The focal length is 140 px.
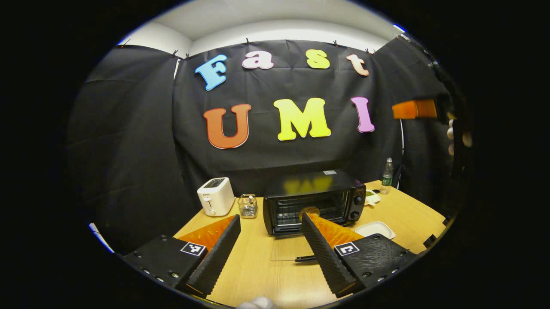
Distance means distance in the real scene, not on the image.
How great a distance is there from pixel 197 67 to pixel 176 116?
46.3 cm

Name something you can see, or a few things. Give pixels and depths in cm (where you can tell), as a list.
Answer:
- light wooden table (258, 274)
- small wire holder (248, 206)
- glass door (313, 201)
- empty white rectangular tray (375, 229): 30.8 cm
- white toaster (215, 196): 50.6 cm

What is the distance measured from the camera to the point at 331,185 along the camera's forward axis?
0.388m

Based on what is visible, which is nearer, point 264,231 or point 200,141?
point 264,231

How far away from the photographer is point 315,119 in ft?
2.452

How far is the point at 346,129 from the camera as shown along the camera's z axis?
0.744 meters

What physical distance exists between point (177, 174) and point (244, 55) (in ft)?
3.344

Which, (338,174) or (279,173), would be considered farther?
(279,173)

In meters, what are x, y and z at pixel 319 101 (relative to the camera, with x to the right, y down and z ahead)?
(0.278, -0.386, 0.732)

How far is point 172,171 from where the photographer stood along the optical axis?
669 millimetres

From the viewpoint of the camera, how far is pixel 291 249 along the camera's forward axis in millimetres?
326

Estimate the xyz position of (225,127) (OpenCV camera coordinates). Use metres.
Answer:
(-0.283, -0.198, 0.756)

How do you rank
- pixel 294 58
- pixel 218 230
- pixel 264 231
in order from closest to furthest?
pixel 218 230, pixel 264 231, pixel 294 58

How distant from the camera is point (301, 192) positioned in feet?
1.209

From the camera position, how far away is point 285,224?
408 millimetres

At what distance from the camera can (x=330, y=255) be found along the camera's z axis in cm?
6.1

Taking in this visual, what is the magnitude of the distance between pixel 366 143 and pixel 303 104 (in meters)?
0.502

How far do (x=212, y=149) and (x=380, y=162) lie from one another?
1.147 meters
